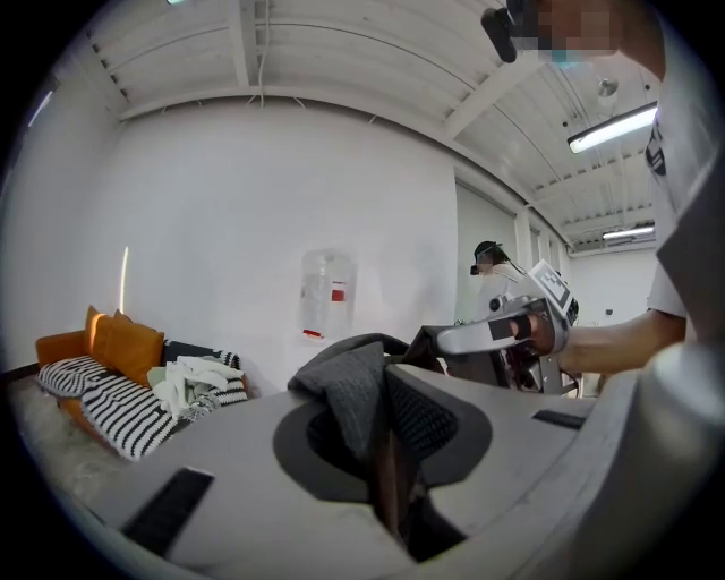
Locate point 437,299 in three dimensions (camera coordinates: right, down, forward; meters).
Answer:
(0.552, 0.128, 1.346)

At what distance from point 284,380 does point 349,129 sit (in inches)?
77.53

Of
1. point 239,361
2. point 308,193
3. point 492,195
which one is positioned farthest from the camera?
point 492,195

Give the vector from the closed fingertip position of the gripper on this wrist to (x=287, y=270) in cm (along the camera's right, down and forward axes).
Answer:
(-51.8, -13.9, 87.7)

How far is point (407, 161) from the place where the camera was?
132.7 centimetres

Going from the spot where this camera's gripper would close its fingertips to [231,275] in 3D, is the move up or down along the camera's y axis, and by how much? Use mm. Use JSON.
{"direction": "up", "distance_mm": 103}

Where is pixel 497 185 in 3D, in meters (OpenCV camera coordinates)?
(1.672, -1.301, 1.753)

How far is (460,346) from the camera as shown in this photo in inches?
5.95

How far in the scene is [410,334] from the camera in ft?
4.055

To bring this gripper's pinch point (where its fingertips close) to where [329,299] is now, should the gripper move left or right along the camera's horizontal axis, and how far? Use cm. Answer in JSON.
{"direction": "left", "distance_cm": 20.6}

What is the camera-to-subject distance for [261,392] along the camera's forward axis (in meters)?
0.873

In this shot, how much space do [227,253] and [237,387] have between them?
2.568 feet

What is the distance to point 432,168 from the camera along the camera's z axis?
4.674ft

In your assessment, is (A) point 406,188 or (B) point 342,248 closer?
(B) point 342,248

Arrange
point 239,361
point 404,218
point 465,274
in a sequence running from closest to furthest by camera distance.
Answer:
point 239,361, point 404,218, point 465,274

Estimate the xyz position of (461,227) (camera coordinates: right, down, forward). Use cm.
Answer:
(95.0, -59.5, 161.8)

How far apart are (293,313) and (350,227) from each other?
2.208ft

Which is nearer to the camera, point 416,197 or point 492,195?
point 416,197

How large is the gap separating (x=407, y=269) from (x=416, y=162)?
1.029 metres

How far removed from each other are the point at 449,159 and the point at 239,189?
1.994 meters

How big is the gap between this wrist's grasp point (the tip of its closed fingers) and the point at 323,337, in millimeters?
765

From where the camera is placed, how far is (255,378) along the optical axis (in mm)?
872

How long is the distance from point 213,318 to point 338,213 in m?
1.052

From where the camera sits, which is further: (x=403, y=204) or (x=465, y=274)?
(x=465, y=274)

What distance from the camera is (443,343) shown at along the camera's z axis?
0.518ft

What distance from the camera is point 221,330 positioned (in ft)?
2.722

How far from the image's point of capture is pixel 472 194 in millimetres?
1785
